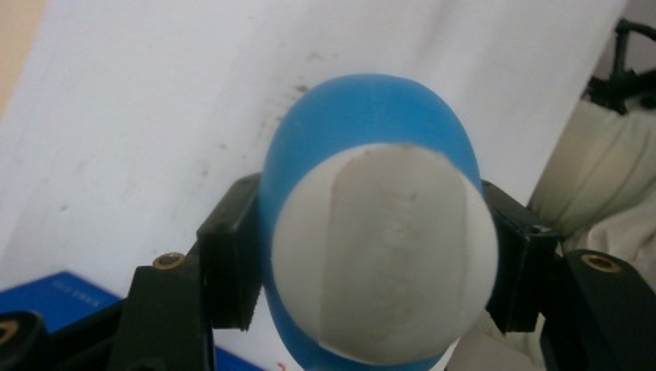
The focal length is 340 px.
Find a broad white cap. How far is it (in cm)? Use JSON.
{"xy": [384, 257], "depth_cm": 6.3}
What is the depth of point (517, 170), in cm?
31.5
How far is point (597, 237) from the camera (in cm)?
41.5
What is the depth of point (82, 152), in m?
0.330
